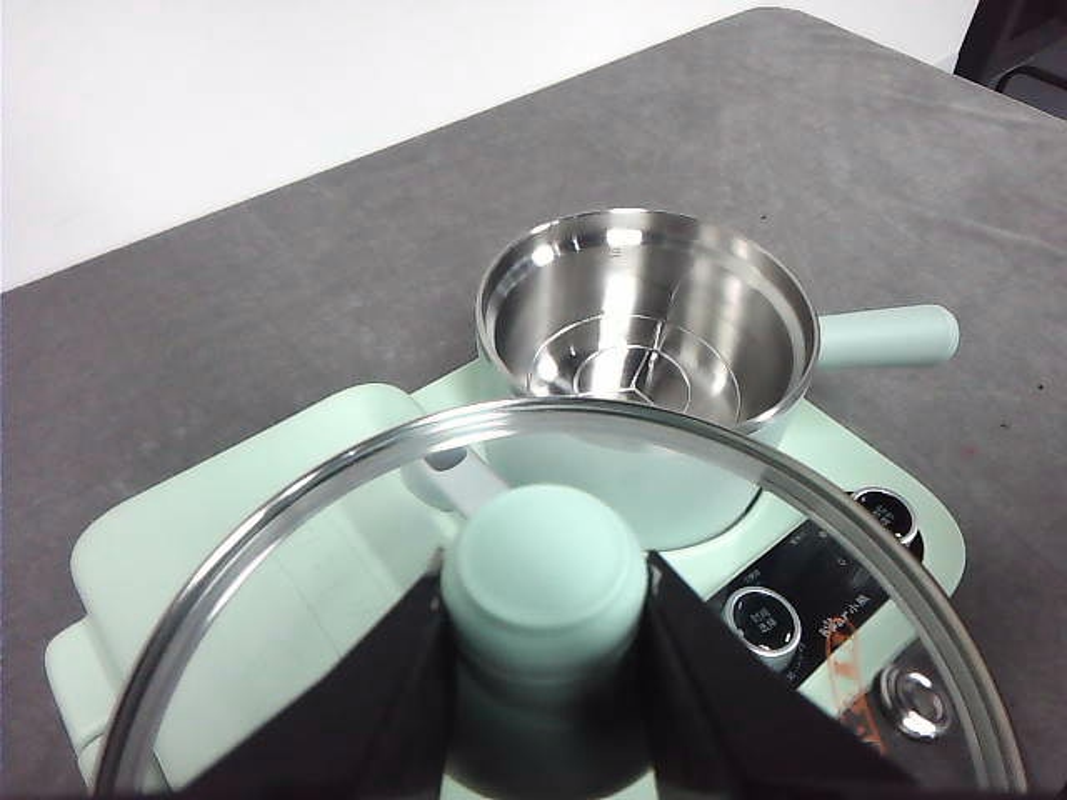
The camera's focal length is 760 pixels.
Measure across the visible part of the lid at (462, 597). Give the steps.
Actual span: about 14.7 cm
Opposite edges: (177, 597), (946, 597)
Apparent span = 946 - 177 = 769 px
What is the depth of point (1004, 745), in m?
0.13
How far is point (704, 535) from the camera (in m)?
0.36
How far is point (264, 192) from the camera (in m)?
0.65
